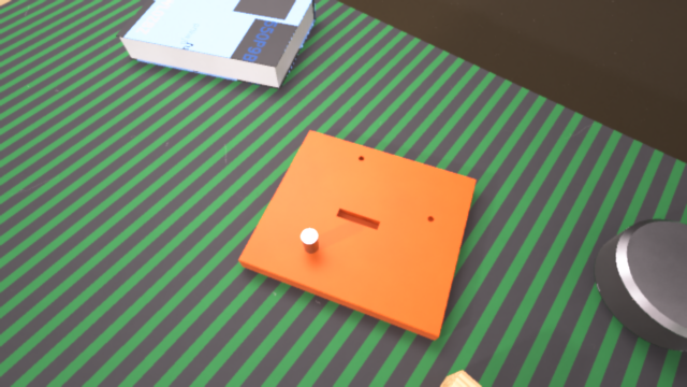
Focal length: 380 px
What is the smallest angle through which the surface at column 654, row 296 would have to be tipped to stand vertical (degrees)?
90 degrees
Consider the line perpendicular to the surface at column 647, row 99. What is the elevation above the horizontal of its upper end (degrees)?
0 degrees
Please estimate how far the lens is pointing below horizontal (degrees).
59 degrees
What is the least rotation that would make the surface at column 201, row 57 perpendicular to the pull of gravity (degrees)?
88 degrees
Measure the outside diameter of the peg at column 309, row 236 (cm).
1 cm
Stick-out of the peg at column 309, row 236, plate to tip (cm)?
2 cm
